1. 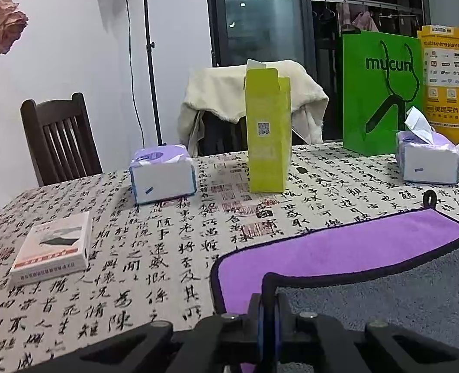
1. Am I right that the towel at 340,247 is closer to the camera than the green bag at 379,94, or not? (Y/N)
Y
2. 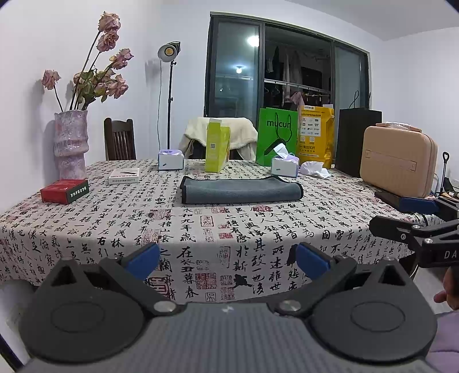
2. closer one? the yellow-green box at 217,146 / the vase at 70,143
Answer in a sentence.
Of the yellow-green box at 217,146 and the vase at 70,143, the camera is closer to the vase.
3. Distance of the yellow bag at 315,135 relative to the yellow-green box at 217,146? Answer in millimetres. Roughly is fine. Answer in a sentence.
Taking depth into account, the yellow-green box at 217,146 and the yellow bag at 315,135 are 512 millimeters apart.
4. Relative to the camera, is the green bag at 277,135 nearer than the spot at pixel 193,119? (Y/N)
Y
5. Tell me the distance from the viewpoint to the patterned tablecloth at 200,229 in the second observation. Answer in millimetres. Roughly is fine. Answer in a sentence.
The distance from the camera to the patterned tablecloth at 200,229 in the second observation comes out to 356 millimeters.
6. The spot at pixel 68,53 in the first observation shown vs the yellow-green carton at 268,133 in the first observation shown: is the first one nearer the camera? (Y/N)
N
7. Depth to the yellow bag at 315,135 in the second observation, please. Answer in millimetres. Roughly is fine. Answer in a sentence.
Seen from the camera, the yellow bag at 315,135 in the second observation lies at a depth of 950 millimeters.
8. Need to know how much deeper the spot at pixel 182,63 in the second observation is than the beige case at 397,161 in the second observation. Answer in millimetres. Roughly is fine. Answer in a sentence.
The depth of the spot at pixel 182,63 in the second observation minus the depth of the beige case at 397,161 in the second observation comes out to 1442 millimeters.
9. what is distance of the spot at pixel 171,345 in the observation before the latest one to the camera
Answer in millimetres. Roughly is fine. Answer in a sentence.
Seen from the camera, the spot at pixel 171,345 in the observation before the latest one lies at a depth of 82 millimeters.
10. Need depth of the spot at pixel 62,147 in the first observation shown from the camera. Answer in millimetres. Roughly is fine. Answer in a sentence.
From the lens, the spot at pixel 62,147 in the first observation shown is about 942 millimeters away.
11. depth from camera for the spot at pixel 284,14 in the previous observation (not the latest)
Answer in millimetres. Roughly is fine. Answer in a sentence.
The range from the camera to the spot at pixel 284,14 in the previous observation (not the latest) is 1978 millimeters.
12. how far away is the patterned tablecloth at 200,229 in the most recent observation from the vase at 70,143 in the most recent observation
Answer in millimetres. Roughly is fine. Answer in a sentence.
The direct distance between the vase at 70,143 in the most recent observation and the patterned tablecloth at 200,229 in the most recent observation works out to 539 millimeters.
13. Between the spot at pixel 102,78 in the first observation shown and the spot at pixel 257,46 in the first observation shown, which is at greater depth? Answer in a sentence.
Comparing how far the spot at pixel 102,78 in the first observation shown and the spot at pixel 257,46 in the first observation shown are from the camera, the farther is the spot at pixel 257,46 in the first observation shown.
